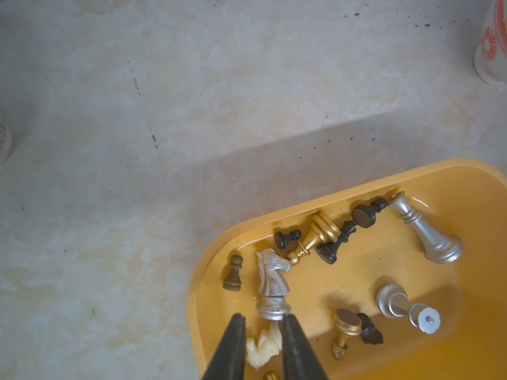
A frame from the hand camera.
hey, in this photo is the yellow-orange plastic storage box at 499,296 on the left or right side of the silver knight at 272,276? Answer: Right.
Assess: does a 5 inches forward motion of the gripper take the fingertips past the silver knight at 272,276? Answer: Yes.
